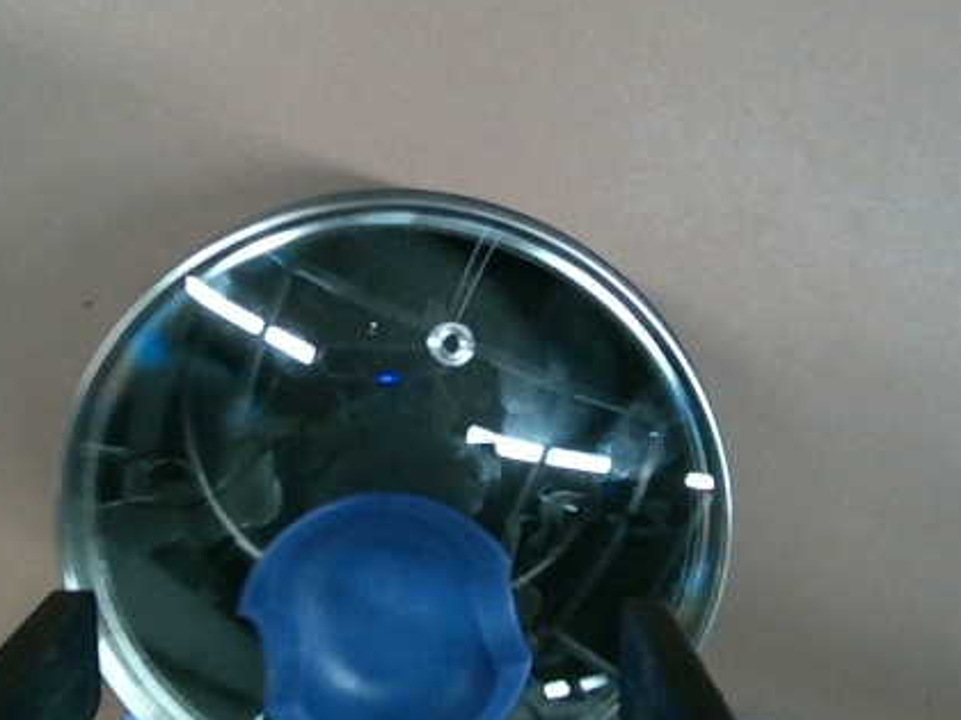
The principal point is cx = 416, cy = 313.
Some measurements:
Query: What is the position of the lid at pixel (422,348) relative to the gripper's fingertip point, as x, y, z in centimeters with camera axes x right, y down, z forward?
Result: (1.2, -5.2, 9.2)
